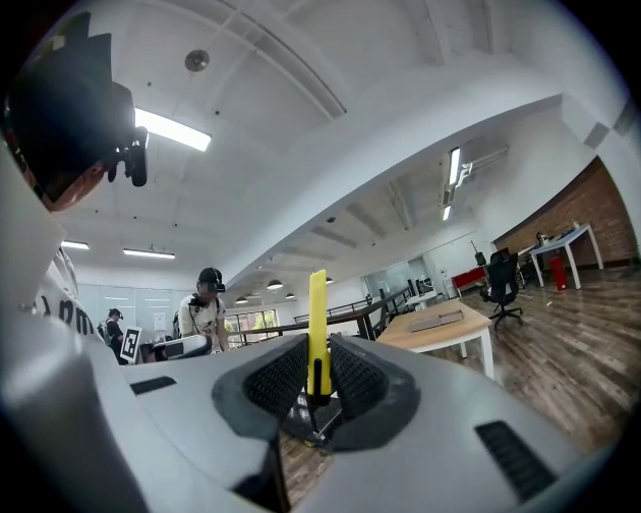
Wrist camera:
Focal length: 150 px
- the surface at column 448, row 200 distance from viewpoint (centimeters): 333
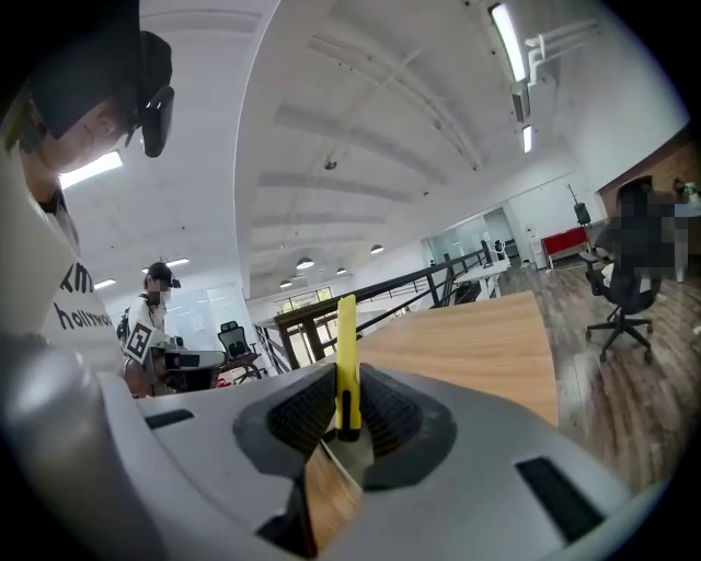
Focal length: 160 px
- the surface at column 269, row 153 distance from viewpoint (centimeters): 227
